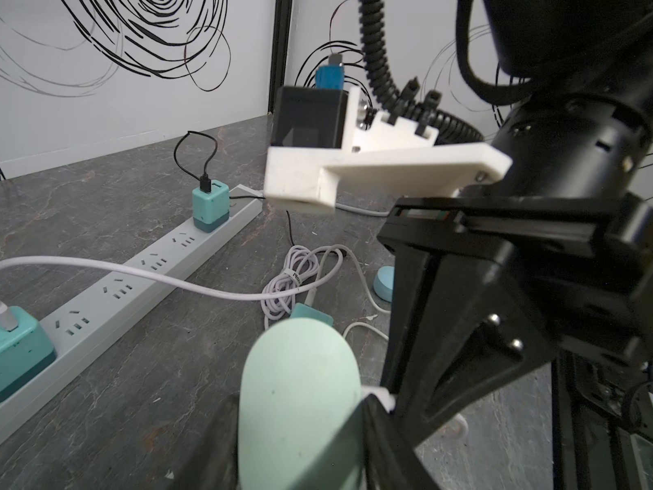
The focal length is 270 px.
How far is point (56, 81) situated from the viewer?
1.280 ft

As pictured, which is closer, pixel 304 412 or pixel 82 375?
pixel 304 412

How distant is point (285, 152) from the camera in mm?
119

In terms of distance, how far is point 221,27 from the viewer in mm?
579

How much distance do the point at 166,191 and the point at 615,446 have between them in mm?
595

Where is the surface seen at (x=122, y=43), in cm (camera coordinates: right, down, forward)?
(-35.4, -32.7, 44.3)

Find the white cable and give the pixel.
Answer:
(164,279)

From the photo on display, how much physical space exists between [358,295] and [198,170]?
13.83 inches

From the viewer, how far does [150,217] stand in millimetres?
362

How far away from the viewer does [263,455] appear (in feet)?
0.251

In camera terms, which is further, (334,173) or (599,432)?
(599,432)

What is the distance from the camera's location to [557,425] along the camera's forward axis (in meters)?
0.283

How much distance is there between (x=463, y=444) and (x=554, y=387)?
142 mm

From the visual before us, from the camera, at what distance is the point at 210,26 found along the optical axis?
55.8cm

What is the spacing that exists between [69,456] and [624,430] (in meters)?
0.484

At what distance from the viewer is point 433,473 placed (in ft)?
0.743

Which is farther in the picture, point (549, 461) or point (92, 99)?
point (92, 99)

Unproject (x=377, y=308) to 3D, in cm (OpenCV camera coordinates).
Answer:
(5.9, 7.2, 33.7)
